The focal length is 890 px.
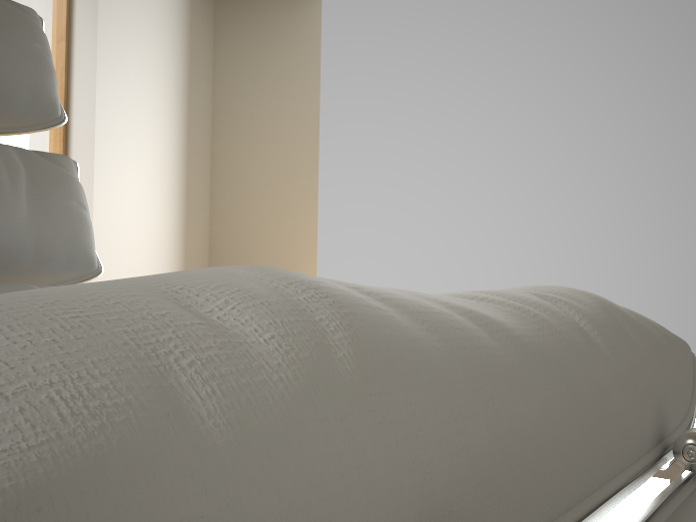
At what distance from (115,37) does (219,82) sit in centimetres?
190

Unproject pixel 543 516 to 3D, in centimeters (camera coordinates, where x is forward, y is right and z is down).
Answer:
(28, 6, 8)

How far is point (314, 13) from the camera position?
6.03 m

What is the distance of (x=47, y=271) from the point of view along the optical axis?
790 millimetres

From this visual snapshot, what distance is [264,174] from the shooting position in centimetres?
601

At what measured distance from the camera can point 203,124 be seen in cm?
583

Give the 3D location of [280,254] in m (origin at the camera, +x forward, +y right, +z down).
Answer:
(5.98, -0.46, -0.05)

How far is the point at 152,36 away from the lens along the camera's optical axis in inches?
187

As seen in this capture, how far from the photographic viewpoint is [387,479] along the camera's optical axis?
19 cm

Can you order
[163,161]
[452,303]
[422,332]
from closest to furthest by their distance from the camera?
[422,332]
[452,303]
[163,161]

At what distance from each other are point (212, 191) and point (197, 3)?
1222 mm

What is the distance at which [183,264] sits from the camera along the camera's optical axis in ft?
17.7

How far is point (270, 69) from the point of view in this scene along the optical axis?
604 centimetres

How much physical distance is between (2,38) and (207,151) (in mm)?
5215

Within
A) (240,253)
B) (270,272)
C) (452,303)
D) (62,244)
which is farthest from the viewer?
(240,253)

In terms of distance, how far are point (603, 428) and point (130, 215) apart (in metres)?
4.25

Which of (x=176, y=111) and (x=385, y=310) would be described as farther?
(x=176, y=111)

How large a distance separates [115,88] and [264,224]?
1.96 meters

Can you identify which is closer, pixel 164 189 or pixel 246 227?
pixel 164 189

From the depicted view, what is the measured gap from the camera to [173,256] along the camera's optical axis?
17.0ft

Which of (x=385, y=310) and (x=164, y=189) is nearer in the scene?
(x=385, y=310)

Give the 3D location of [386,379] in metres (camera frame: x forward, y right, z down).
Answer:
(0.21, 0.01, 0.03)

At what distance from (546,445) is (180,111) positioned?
5.20m
